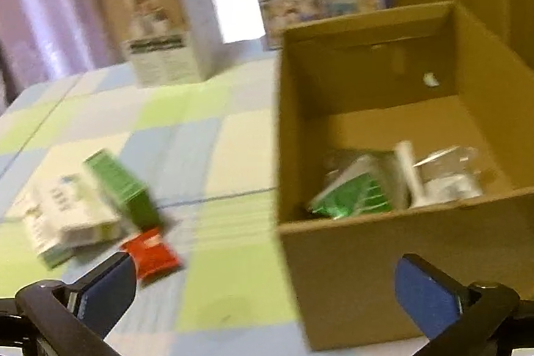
- How broad is the green box at (121, 186)? Report lengths in cm. Digits only.
= 4.0
- Of the green leaf packet at (353, 198) and the white box at (66, 216), which sits deeper in the scene?
= white box
- Camera distance of the green box at (121, 186)? Report lengths in cm. Digits only.
= 45.6
